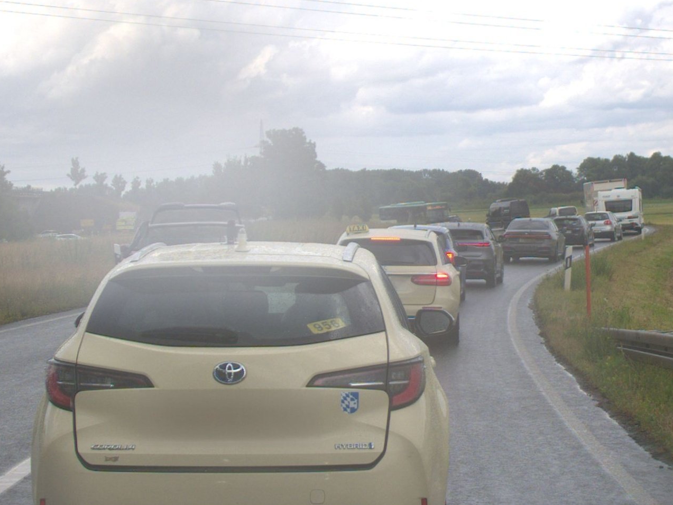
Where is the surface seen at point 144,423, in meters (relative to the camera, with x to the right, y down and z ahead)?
(-0.73, 0.64, 6.86)

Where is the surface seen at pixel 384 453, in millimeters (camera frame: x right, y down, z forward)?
(183, 756, 6855)

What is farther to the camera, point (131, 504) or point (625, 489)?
point (625, 489)

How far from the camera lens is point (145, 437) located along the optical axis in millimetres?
6856

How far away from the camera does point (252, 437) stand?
682 cm

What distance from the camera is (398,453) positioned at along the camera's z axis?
6867mm

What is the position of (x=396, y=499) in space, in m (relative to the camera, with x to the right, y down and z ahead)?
(0.23, 0.93, 6.87)

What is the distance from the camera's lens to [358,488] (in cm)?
680

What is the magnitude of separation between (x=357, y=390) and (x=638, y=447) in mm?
6109

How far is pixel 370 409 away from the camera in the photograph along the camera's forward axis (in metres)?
6.87

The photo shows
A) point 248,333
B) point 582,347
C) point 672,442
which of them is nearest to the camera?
point 248,333

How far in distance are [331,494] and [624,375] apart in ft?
33.5

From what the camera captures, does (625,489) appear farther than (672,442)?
No

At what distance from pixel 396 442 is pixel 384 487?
18cm

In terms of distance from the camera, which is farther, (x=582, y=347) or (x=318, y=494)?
(x=582, y=347)

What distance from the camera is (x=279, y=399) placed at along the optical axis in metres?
6.83

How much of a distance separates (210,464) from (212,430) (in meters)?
0.13

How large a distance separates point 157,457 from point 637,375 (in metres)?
10.1

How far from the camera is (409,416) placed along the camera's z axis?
697cm

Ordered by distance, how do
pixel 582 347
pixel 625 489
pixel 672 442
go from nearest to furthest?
pixel 625 489
pixel 672 442
pixel 582 347

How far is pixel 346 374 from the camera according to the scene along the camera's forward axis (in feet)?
22.7

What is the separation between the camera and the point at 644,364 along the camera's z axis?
1842cm

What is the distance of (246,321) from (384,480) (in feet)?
3.82
